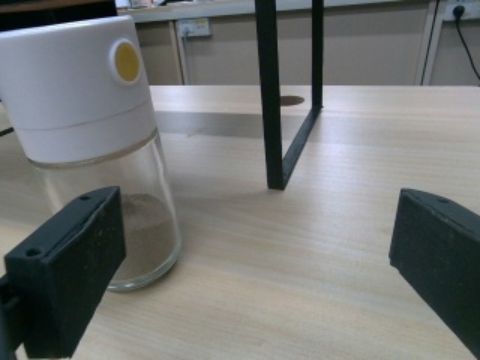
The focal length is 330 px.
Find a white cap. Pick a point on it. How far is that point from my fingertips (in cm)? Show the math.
Where the fingertips would meet: at (252, 199), depth ≈ 11.2 cm
White cap: at (95, 143), depth ≈ 16.9 cm
Ahead = object depth - fingertip depth = 16.9 - 11.2 = 5.7 cm
Right of the fingertips ≈ -7.7 cm
Down from the fingertips ≈ -2.6 cm
Distance = sqrt(ahead^2 + right^2 + down^2) = sqrt(5.7^2 + (-7.7)^2 + (-2.6)^2) = 9.9 cm
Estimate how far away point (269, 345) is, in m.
0.180
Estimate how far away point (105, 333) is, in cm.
19.5
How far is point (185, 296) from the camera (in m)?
0.215
